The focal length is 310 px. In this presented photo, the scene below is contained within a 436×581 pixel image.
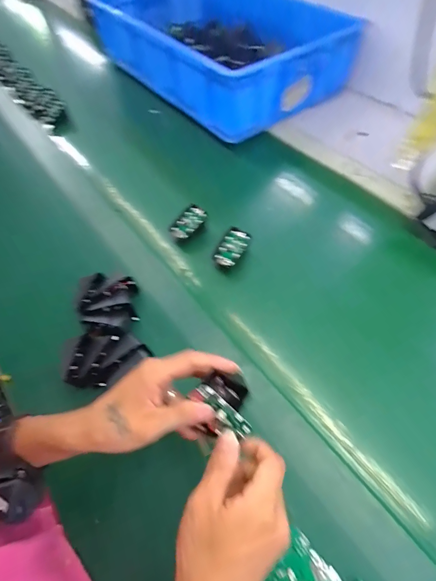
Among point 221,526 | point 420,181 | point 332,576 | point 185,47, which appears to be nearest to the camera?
point 221,526

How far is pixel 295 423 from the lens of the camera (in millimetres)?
391

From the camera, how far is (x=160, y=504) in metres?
0.355

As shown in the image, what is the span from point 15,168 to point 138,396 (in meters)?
0.834

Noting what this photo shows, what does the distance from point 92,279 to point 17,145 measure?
542 millimetres

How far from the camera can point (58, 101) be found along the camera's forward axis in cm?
80.0

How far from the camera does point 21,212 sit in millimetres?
945

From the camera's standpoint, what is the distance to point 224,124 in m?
0.757

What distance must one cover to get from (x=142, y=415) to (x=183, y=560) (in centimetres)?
10.7

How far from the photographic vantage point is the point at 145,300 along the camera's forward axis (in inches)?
20.75

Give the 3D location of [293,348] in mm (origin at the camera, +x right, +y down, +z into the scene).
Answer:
(165, 127, 668)

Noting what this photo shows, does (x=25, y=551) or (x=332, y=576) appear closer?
(x=25, y=551)

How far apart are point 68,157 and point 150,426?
898 mm

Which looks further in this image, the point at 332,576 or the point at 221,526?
the point at 332,576

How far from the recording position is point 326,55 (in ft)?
2.287

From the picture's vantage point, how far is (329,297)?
67.7cm

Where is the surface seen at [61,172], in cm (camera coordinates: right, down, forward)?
(-48.9, -37.0, 95.9)

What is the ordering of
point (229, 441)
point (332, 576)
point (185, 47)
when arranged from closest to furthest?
point (229, 441) → point (332, 576) → point (185, 47)

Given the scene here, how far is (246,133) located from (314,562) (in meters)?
0.779

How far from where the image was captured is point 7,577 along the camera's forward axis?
0.779 ft

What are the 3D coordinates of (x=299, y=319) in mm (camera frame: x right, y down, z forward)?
(180, 64, 673)

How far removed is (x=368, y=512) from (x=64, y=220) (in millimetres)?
1062

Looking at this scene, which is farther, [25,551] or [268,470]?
[25,551]
